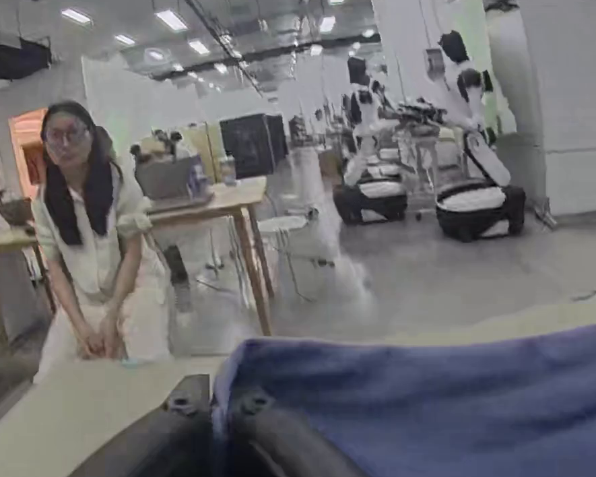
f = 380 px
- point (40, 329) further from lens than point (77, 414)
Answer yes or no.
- yes
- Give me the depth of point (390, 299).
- 2.2 m
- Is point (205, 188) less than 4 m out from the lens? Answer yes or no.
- yes
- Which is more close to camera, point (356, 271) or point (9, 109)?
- point (356, 271)
